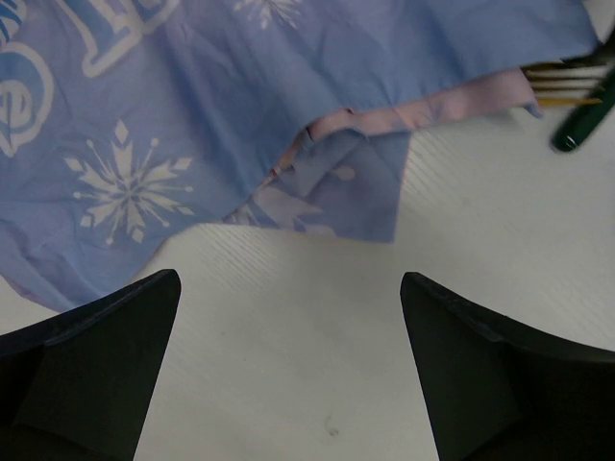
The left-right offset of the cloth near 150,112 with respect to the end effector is 9.0 centimeters to the left.
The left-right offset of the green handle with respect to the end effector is 16.3 centimeters to the right.
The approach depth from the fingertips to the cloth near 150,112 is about 12.4 centimeters.
